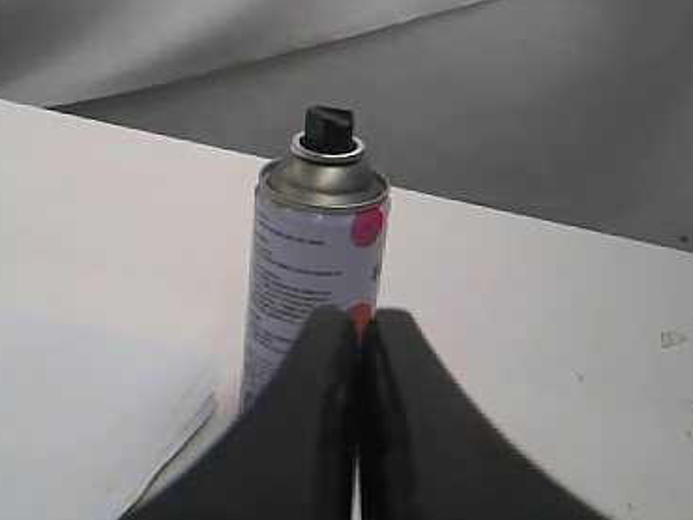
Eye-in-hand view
is there a can here
Reply YES or NO.

YES.

What's the distance to the surface at (615, 507) from the camera position? No need to be exact.

About 44 centimetres.

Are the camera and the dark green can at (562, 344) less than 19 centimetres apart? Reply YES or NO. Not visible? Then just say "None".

None

What's the depth to the surface at (47, 262)? No need to be exact.

About 57 centimetres.

